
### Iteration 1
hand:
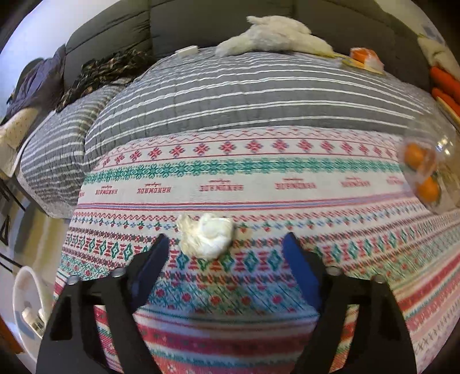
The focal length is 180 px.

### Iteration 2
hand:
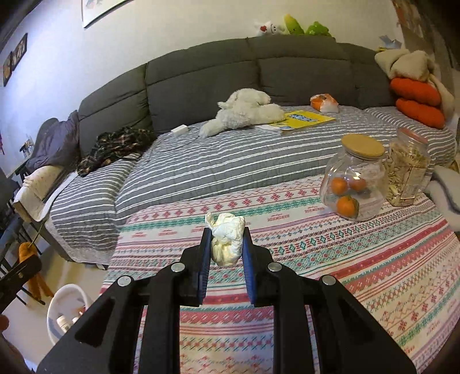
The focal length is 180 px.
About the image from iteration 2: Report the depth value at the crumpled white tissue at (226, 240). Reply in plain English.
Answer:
Estimated at 10.3 centimeters.
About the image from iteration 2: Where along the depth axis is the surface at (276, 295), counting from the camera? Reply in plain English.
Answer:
Close to 6.2 centimeters.
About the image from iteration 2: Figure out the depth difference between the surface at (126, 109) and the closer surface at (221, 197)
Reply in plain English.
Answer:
39.0 centimeters more distance.
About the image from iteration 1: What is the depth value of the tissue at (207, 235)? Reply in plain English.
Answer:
Close to 12.2 centimeters.
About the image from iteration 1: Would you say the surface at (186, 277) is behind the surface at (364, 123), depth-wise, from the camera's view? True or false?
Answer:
False.
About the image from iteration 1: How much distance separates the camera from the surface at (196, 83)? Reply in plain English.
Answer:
Approximately 22.0 centimeters.
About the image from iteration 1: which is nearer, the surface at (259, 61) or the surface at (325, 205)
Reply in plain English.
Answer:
The surface at (325, 205), by the look of it.
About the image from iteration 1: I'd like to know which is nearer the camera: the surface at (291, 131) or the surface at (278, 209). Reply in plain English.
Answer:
The surface at (278, 209), it seems.
